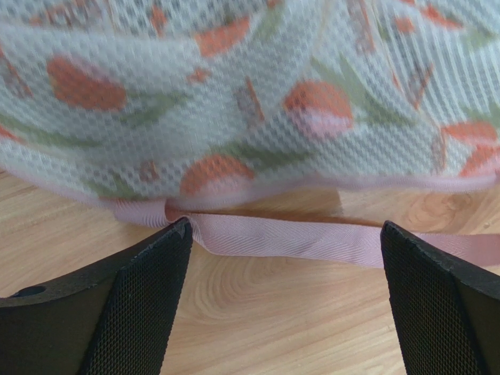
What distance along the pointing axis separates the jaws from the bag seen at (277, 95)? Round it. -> It's 0.02 m.
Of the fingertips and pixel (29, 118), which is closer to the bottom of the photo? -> The fingertips are nearer the bottom of the photo than pixel (29, 118).
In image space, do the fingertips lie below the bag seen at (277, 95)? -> Yes.
